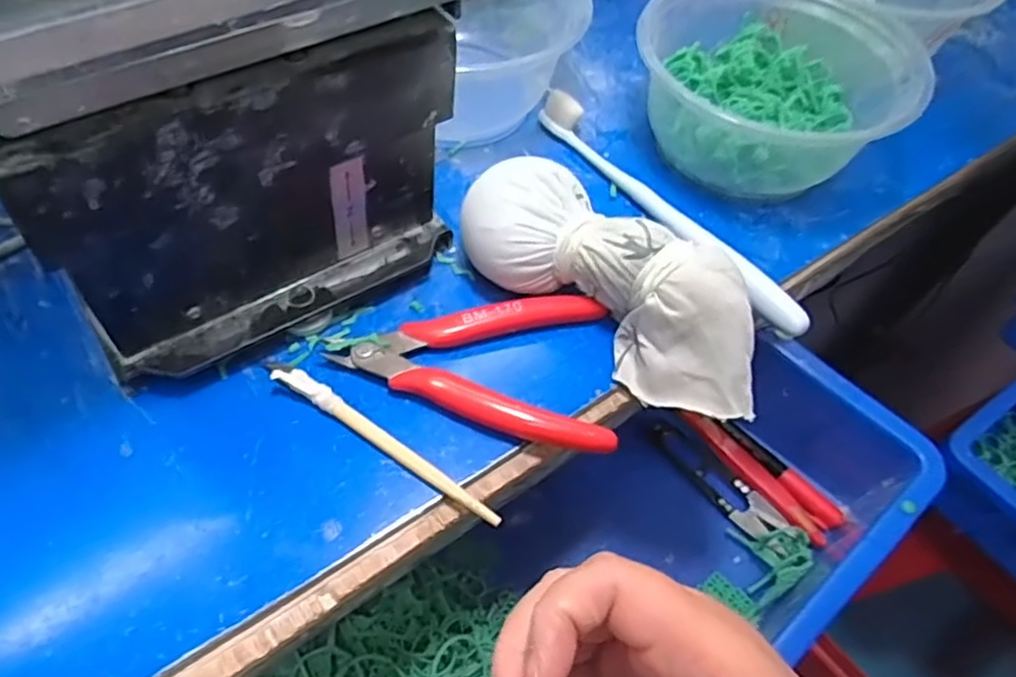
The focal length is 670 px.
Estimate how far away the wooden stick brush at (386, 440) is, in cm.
26.4
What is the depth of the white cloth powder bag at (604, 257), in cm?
28.6
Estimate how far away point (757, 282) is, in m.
0.327
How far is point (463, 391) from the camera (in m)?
0.278
